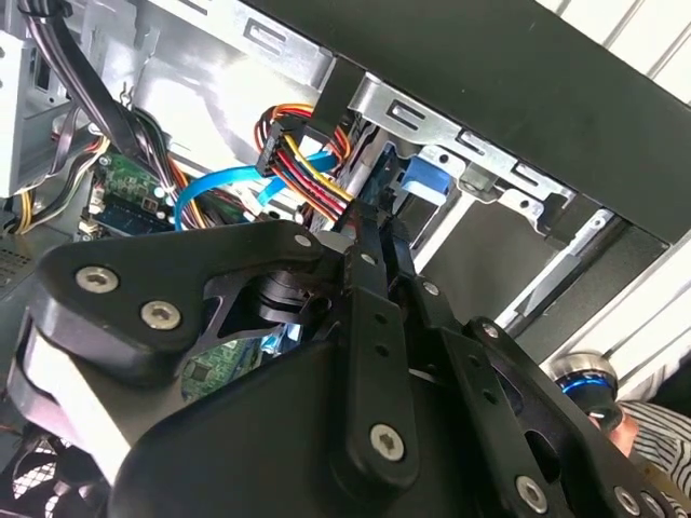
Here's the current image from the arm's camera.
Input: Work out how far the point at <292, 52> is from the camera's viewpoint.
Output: 12.3 centimetres
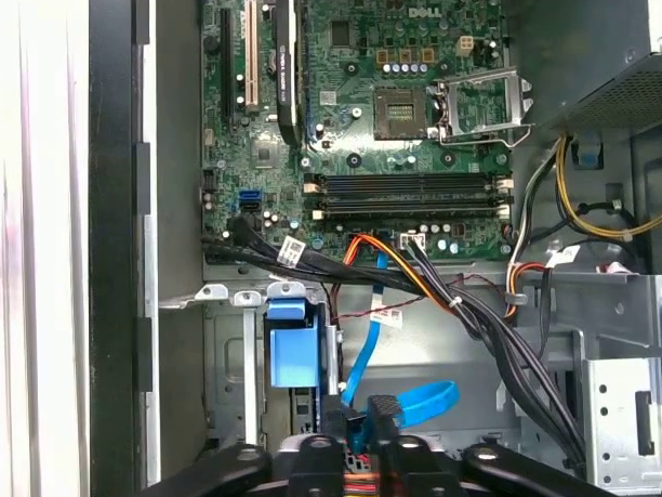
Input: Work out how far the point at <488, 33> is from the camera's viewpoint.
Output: 34.8 centimetres
